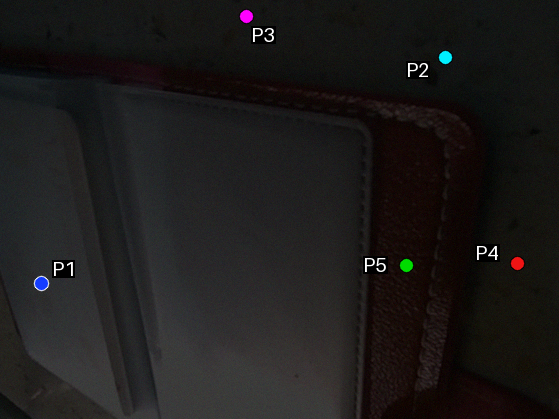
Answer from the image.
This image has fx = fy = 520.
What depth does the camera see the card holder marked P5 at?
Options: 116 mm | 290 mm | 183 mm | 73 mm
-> 73 mm
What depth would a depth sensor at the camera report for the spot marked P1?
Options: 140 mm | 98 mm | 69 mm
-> 140 mm
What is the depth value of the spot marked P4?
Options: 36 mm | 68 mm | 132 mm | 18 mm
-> 68 mm
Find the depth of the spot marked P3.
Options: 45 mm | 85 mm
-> 85 mm
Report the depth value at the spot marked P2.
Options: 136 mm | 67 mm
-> 67 mm
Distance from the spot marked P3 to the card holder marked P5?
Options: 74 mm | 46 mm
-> 46 mm
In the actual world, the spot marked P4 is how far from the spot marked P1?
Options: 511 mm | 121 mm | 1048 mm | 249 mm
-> 121 mm
